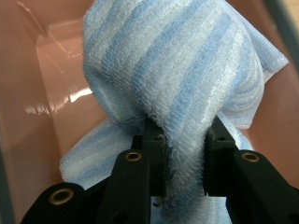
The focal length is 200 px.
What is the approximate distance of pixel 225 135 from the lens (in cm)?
7.8

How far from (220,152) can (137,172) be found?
33 mm

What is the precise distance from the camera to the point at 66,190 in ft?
0.203

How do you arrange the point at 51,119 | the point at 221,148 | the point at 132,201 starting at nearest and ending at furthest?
the point at 132,201
the point at 221,148
the point at 51,119

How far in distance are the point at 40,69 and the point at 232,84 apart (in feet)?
0.587

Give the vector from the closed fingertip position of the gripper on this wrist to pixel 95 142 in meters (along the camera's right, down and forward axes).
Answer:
(-0.048, 0.010, 0.009)

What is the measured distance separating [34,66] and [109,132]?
11.4 cm

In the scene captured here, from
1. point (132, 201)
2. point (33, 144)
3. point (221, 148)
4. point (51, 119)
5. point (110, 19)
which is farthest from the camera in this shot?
point (51, 119)

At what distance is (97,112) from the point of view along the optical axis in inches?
7.65

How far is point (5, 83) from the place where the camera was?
13.5 cm

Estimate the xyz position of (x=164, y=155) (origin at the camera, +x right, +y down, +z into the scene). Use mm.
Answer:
(6, 17, 80)

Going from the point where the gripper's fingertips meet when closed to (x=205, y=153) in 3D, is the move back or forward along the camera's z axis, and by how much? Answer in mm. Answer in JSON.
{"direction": "back", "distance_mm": 31}

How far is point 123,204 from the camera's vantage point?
2.03 inches

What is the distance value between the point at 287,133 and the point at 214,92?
11.3cm

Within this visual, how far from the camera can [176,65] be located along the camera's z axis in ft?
0.286

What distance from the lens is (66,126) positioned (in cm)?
18.8

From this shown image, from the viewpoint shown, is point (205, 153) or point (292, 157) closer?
point (205, 153)

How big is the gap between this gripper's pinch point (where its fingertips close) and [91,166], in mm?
54

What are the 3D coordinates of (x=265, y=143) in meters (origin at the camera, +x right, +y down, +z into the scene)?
(0.108, 0.029, 0.182)

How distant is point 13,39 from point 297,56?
8.23 inches

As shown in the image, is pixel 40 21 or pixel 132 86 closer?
pixel 132 86

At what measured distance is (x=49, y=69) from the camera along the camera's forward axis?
0.198 metres

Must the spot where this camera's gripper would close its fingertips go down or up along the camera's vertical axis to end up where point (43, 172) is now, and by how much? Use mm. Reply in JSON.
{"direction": "down", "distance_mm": 34}

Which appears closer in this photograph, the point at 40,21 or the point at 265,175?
the point at 265,175

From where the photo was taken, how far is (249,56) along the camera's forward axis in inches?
3.85

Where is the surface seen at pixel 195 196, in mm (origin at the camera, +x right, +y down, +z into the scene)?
(20, 36, 86)

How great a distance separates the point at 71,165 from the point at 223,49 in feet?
0.326
